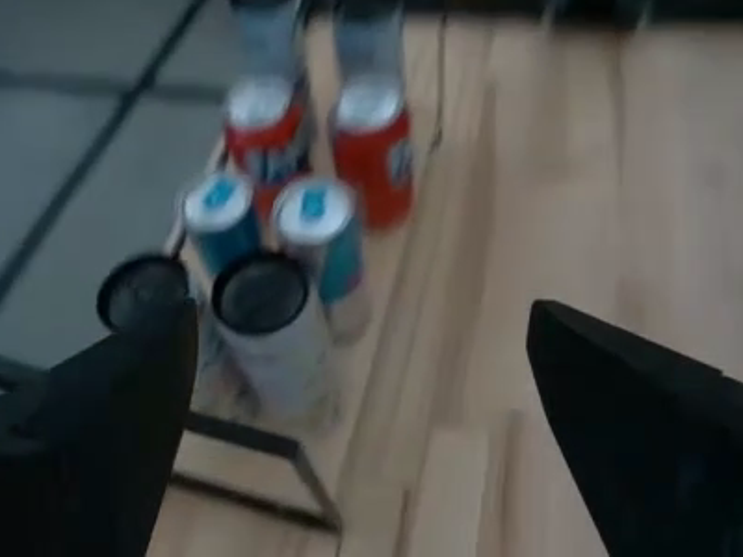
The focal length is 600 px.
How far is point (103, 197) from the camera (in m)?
1.85
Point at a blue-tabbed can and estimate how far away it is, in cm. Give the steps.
Position in the image: (220, 223)
Edges: (190, 237), (251, 201)
Size in pixels = sqrt((251 - 190)**2 + (237 - 201)**2) = 71 px
True size ~ 4.6 cm
Depth = focal length * true size / size in pixels = 600 * 4.6 / 71 = 38.9 cm
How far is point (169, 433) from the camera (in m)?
0.09
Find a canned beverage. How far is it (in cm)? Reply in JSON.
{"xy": [320, 233], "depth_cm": 36.5}
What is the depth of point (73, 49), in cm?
241.1
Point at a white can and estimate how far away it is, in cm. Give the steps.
Position in the image: (266, 305)
Edges: (234, 359), (326, 328)
Size in pixels = sqrt((326 - 234)**2 + (359 - 328)**2) = 97 px
True size ~ 5.3 cm
Depth = focal length * true size / size in pixels = 600 * 5.3 / 97 = 32.8 cm
